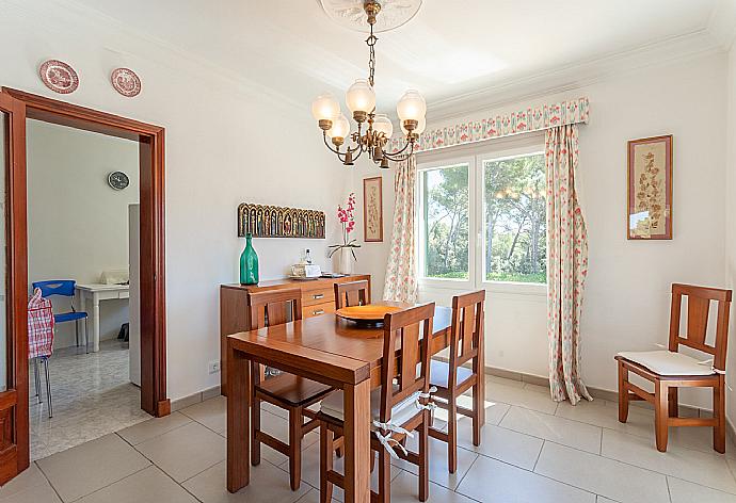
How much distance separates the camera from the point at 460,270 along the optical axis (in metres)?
3.95

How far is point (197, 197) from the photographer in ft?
10.3

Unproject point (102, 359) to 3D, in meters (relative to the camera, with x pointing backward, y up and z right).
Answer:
(-4.30, -1.20, -2.94)

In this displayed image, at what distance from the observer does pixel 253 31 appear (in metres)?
2.63

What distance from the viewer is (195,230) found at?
312 centimetres

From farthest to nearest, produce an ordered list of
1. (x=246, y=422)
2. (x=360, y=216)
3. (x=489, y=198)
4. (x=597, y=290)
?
1. (x=360, y=216)
2. (x=489, y=198)
3. (x=597, y=290)
4. (x=246, y=422)

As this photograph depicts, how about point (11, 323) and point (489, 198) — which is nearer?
point (11, 323)

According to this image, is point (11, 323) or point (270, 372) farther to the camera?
point (270, 372)

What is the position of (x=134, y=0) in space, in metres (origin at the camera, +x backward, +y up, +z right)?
(-2.32, 1.51, -1.40)

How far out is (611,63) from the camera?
2979 mm

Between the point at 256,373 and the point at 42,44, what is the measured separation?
232cm

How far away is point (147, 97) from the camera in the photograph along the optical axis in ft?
9.18

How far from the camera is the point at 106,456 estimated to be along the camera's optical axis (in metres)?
2.32

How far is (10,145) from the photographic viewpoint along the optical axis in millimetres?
2162

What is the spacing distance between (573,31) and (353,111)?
67.1 inches

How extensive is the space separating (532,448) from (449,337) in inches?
35.7

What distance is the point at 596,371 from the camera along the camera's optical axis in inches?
125

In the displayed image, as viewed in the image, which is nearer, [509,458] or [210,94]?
[509,458]

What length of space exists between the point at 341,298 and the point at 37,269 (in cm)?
410

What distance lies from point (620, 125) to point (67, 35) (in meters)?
3.88

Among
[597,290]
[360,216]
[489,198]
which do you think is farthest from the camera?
[360,216]

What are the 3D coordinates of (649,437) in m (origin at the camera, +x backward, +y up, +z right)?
(-2.52, -1.21, 1.83)

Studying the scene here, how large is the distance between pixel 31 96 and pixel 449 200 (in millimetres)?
3338
